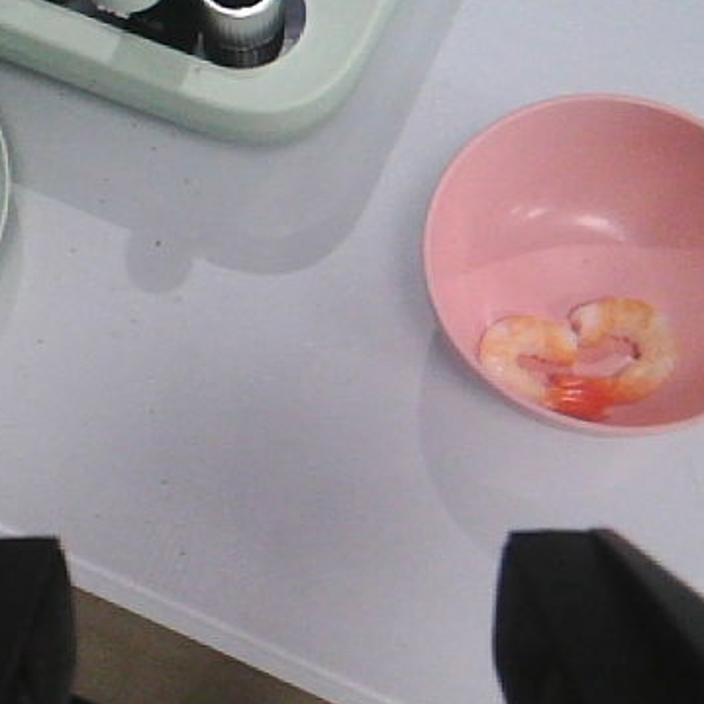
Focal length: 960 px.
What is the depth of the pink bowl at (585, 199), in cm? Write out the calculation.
Real span ~ 12.8 cm
Edge pixels: (613, 97), (613, 432)
Apparent span = 432 - 97 = 335 px
Depth = focal length * real span / apparent span = 960 * 12.8 / 335 = 36.7 cm
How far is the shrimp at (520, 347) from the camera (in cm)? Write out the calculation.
Real span ~ 3.4 cm
Edge pixels: (487, 331), (565, 370)
Apparent span = sqrt((565 - 487)**2 + (370 - 331)**2) = 87 px
Depth = focal length * real span / apparent span = 960 * 3.4 / 87 = 37.5 cm
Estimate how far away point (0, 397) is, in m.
0.40
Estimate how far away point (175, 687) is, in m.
1.10
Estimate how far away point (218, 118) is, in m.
0.39
